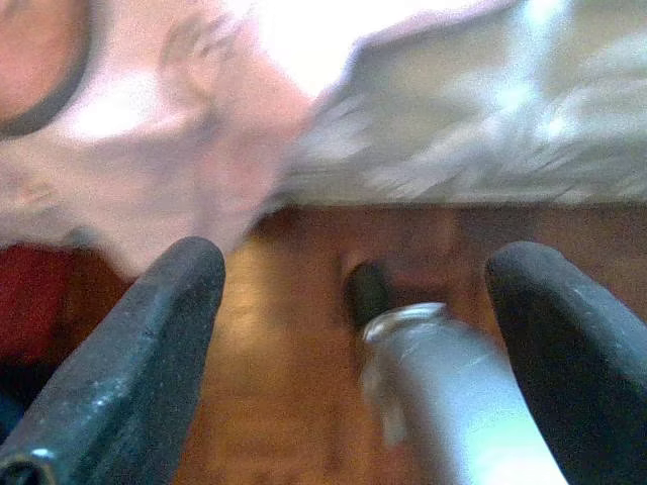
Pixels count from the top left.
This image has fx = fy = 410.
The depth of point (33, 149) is 21.3 cm.
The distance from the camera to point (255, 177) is 22.9 cm.
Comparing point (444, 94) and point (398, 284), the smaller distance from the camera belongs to point (444, 94).
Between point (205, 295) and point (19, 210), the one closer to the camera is point (205, 295).
